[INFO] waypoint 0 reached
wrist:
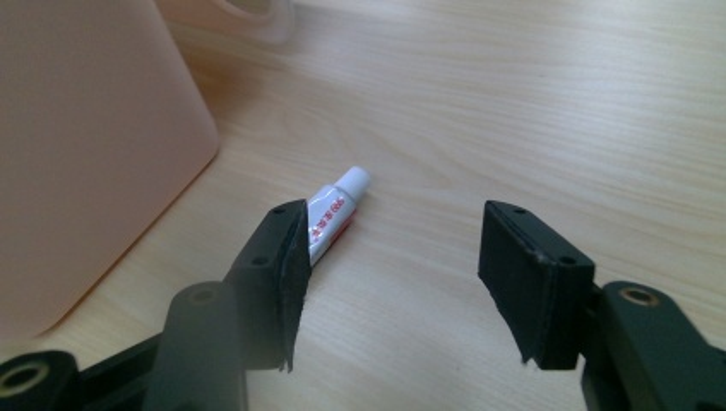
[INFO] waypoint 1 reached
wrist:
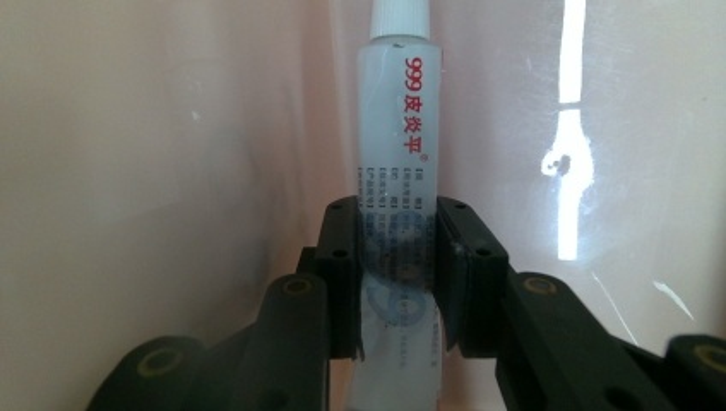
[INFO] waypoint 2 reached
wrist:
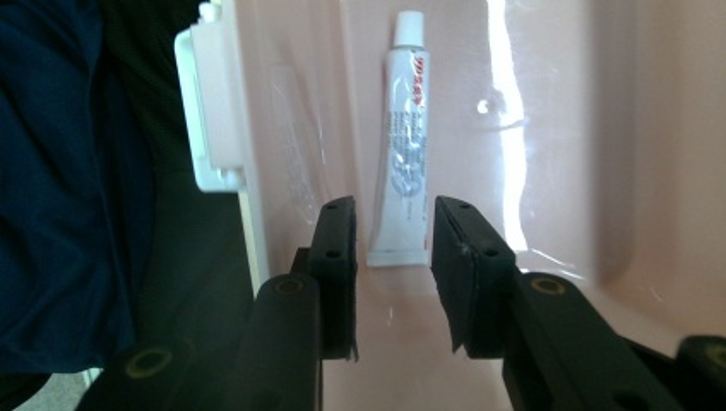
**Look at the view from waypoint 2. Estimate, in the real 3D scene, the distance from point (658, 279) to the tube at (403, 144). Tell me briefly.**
That's roughly 154 mm.

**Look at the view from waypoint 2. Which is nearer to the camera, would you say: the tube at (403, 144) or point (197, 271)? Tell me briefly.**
Looks like the tube at (403, 144).

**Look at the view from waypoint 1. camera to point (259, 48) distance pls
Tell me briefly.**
136 mm.

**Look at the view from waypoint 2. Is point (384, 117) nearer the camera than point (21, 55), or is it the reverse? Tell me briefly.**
Closer: point (384, 117)

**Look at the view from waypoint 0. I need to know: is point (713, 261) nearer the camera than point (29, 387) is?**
no

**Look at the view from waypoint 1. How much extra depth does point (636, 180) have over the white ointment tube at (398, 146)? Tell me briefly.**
28 mm.

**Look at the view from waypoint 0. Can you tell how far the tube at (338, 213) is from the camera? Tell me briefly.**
Depth: 178 mm.

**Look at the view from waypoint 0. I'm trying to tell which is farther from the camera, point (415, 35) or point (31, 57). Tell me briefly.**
Looks like point (415, 35).

